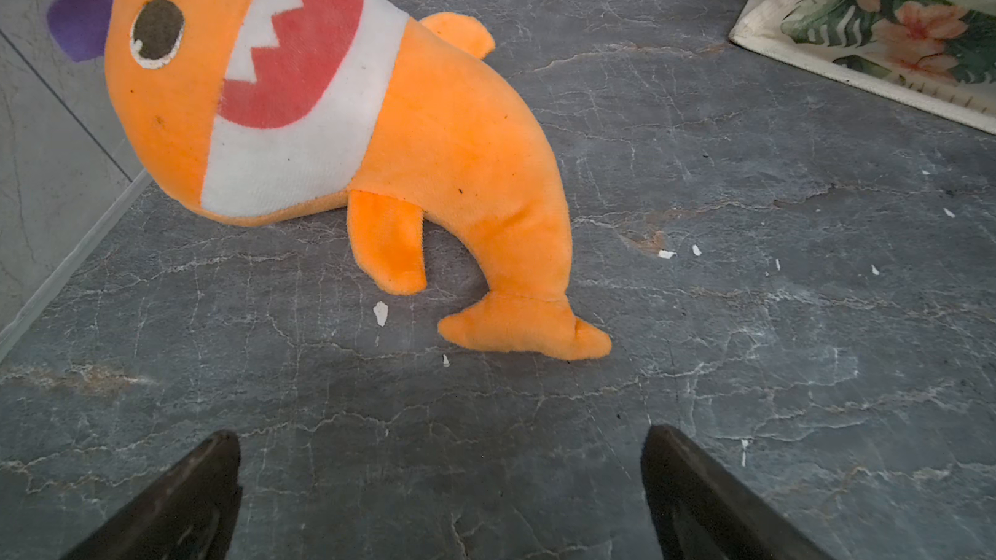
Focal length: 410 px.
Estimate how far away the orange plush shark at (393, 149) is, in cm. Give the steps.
Physical size ≈ 18.7 cm
Opposite edges: (112, 7), (571, 239)
Size in pixels = sqrt((571 - 112)^2 + (239 - 7)^2) = 514 px
Depth = focal length * physical size / size in pixels = 410 * 18.7 / 514 = 14.9 cm
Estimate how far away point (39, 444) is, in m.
0.153
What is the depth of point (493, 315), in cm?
15.4
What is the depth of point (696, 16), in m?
0.294
